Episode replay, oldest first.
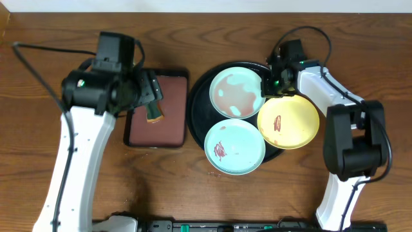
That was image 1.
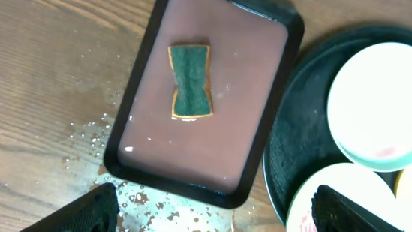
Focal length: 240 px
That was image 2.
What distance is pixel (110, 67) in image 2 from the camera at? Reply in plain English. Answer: The camera is 0.325 meters from pixel (110, 67) in image 2.
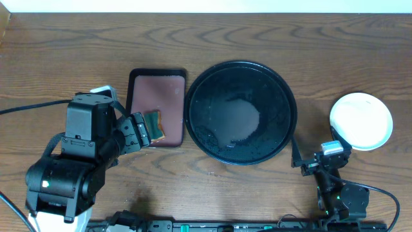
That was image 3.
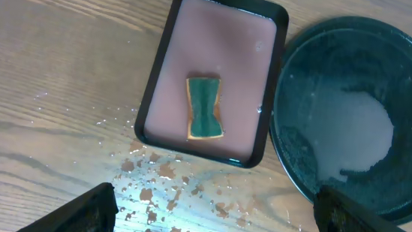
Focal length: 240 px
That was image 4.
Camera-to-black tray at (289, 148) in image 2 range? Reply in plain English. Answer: Somewhere near 0.350 meters.
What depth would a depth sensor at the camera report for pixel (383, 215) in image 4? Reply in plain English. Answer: 0.391 meters or so.
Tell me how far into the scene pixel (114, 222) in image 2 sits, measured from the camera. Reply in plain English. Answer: About 0.099 meters from the camera.
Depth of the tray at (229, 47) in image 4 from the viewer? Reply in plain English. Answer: Looks like 0.404 meters.
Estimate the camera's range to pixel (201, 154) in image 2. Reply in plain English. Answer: 0.339 meters.
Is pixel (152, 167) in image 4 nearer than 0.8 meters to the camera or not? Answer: Yes
